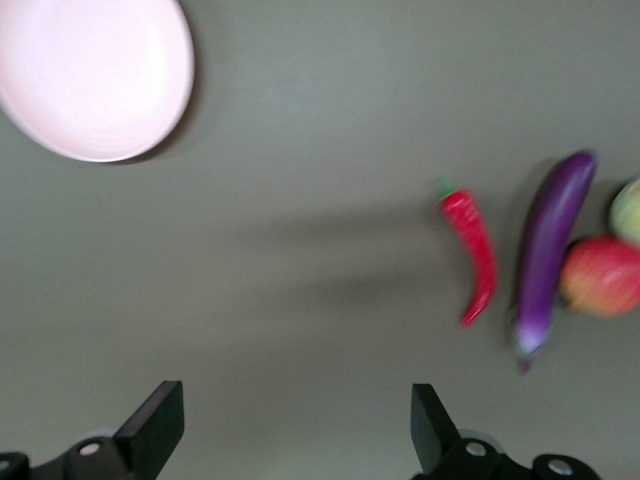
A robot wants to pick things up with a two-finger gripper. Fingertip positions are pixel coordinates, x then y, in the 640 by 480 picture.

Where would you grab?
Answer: [[460, 260], [499, 249]]

